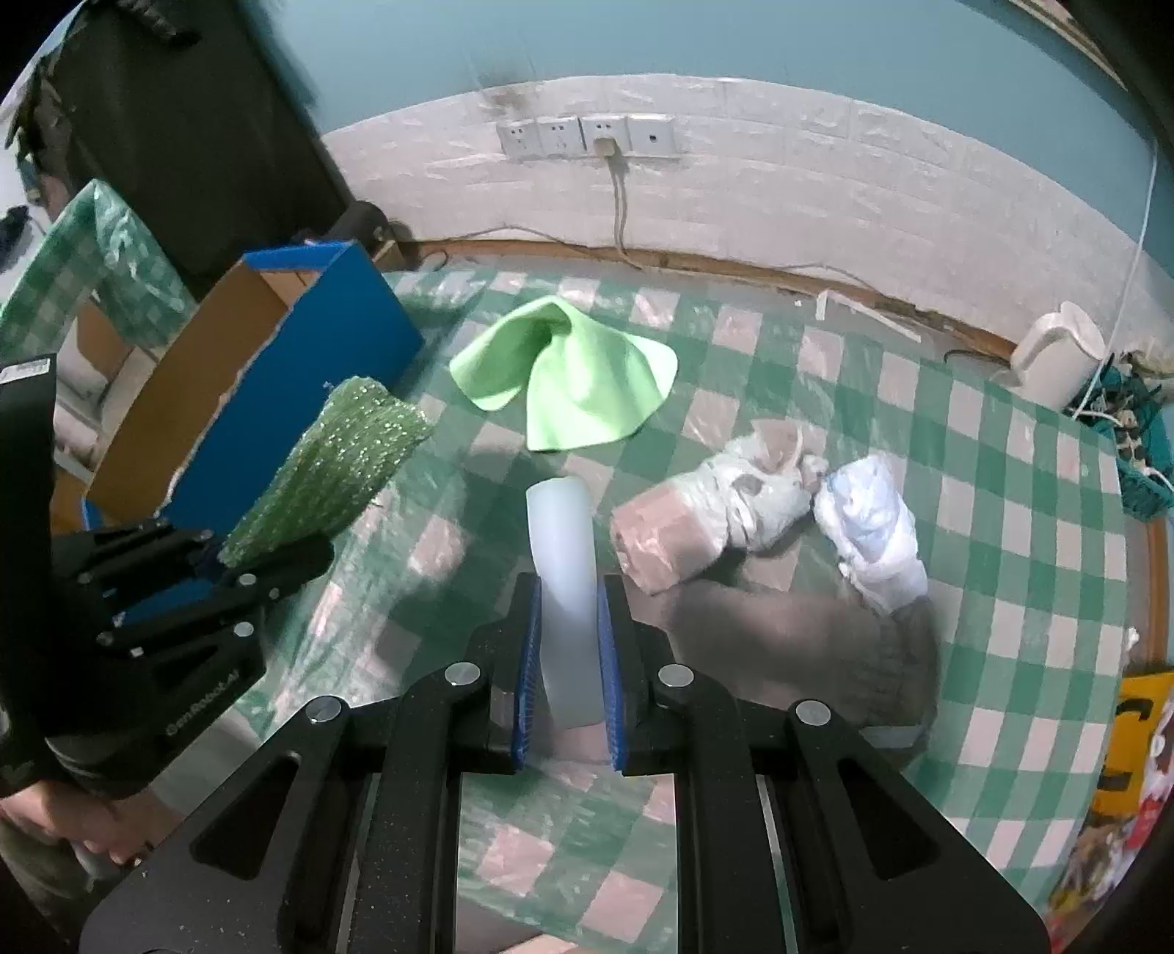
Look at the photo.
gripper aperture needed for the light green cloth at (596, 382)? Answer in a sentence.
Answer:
That'd be about 116 mm.
